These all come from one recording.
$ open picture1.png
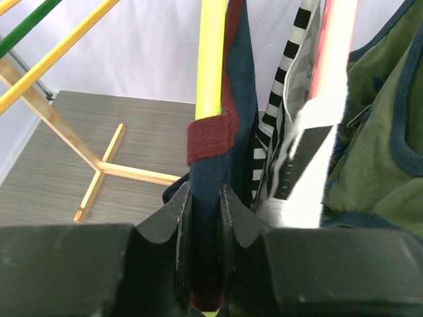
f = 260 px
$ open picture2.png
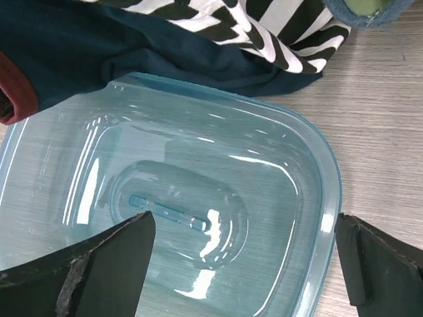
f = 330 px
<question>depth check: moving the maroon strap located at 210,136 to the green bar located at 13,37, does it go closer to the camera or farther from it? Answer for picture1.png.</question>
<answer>farther</answer>
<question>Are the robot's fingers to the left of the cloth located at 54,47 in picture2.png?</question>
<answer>no</answer>
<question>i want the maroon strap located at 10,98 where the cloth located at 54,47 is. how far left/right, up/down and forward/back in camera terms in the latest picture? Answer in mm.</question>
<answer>14 mm right, then 43 mm up, then 23 mm forward</answer>
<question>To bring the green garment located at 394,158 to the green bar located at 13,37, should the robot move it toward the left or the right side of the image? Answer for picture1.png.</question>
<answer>left</answer>
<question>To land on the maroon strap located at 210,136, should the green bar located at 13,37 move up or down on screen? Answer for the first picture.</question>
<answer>down</answer>
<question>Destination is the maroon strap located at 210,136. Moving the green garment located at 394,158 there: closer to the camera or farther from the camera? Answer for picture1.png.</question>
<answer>closer</answer>
